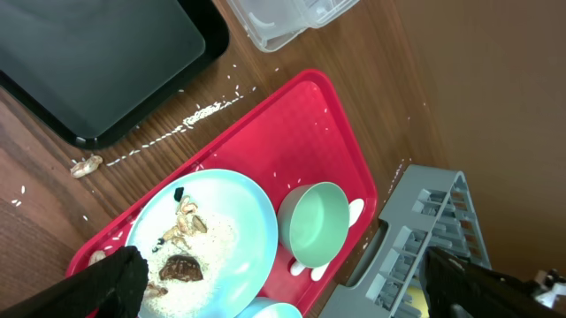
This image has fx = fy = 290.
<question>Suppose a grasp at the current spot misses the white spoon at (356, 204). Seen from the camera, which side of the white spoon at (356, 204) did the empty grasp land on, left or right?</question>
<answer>Left.</answer>
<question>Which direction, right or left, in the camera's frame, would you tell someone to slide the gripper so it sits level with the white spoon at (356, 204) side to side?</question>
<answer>Right.</answer>
